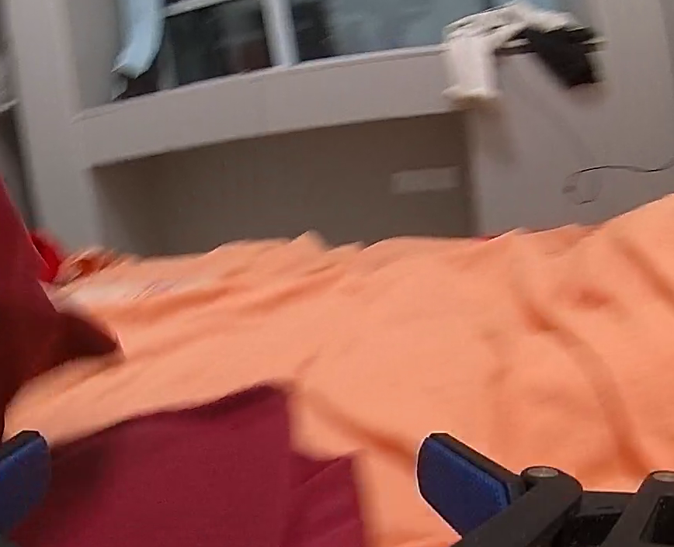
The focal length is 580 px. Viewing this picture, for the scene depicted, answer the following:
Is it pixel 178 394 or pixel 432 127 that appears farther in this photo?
pixel 432 127

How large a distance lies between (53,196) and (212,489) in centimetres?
205.9

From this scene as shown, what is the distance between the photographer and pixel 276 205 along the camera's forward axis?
243.6 centimetres

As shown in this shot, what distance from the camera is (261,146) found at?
237.6 cm

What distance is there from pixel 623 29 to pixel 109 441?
1.877m

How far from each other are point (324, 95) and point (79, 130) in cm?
93.2

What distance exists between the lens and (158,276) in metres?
1.217

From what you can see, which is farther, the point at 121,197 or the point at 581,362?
the point at 121,197

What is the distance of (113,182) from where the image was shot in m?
2.158

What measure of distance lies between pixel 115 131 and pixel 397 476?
76.03 inches

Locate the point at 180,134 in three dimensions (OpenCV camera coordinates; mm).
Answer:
(-533, -491, 1915)

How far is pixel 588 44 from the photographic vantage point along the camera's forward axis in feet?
5.267

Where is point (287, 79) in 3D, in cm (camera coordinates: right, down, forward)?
(-14.6, -63.6, 180.8)

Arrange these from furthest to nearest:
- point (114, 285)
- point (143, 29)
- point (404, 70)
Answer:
1. point (143, 29)
2. point (404, 70)
3. point (114, 285)

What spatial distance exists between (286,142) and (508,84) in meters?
1.010

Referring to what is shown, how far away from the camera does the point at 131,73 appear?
2.012 meters

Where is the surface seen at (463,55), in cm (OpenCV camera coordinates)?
(40.7, -66.4, 165.4)

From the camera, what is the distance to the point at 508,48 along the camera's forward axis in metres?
1.663

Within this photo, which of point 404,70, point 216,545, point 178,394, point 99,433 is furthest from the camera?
point 404,70

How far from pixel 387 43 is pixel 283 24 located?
1.583 feet

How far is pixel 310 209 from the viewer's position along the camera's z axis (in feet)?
7.945

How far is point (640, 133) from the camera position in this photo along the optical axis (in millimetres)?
1644
